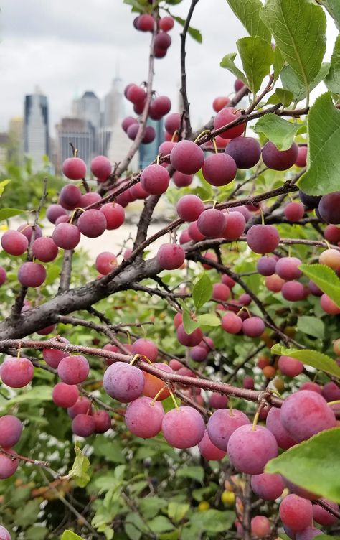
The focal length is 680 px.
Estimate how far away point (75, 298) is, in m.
0.52
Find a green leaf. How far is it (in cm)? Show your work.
Pixel: (255, 59)
Opposite edges: (252, 36), (255, 93)
Size in pixels = sqrt((255 - 252)^2 + (93 - 36)^2) = 57 px
Real size: about 3.3 cm
Depth = focal length * real size / size in pixels = 680 * 3.3 / 57 = 39.4 cm
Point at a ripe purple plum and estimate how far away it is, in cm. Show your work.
Pixel: (306, 415)
Opposite edges: (280, 413), (334, 416)
Size in pixels = sqrt((334 - 280)^2 + (416 - 413)^2) = 54 px
Real size: about 2.4 cm
Depth = focal length * real size / size in pixels = 680 * 2.4 / 54 = 30.2 cm
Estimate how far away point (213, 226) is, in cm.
46.7
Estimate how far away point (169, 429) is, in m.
0.35
